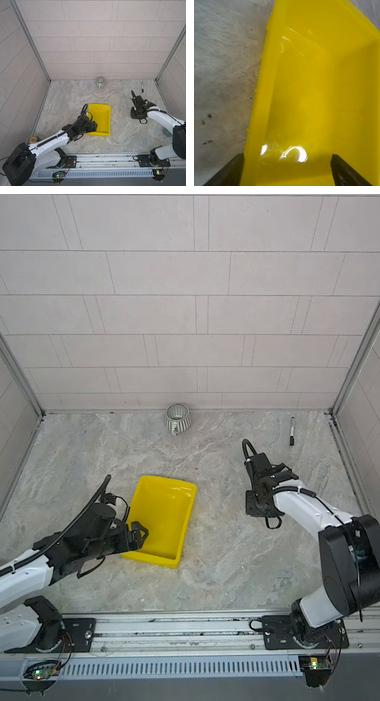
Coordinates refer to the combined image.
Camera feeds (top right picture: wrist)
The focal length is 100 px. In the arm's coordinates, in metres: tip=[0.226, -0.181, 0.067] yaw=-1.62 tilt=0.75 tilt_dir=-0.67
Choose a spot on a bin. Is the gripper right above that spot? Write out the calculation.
Bin: pixel (321, 80)
Spot straight below the gripper: (271, 137)
Offset right in the picture ≈ 0.089 m
Offset up in the picture ≈ 0.083 m
Picture right, in the arm's axes = (cos(yaw), sin(yaw)) = (cos(-1.62), sin(-1.62)) = (-0.049, -0.999)
Picture up, in the arm's axes = (-sin(yaw), cos(yaw)) = (0.999, -0.049)
Move = offset right × picture right + offset up × picture up = 0.089 × (-0.049, -0.999) + 0.083 × (0.999, -0.049) = (0.079, -0.093) m
Goal = tip + move = (0.226, -0.181) + (0.079, -0.093) = (0.305, -0.274) m
Length of the move = √(0.079² + (-0.093)²) = 0.122 m
Lined up (within 0.02 m)? 0.122 ≥ 0.02, so no
